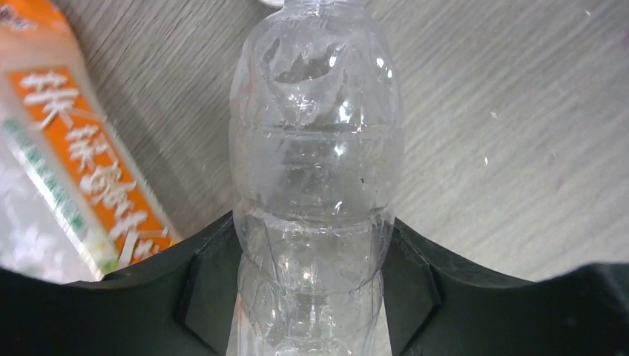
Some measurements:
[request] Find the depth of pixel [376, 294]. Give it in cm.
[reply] 13.1 cm.
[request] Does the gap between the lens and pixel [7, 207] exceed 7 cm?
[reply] yes
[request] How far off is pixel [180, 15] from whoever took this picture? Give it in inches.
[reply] Roughly 5.7 in from the viewpoint.
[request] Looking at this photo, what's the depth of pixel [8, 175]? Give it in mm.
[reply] I'd say 107 mm.
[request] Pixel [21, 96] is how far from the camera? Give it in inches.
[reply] The depth is 4.3 in.
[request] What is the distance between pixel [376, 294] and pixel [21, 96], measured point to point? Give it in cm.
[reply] About 14.8 cm, straight-line.
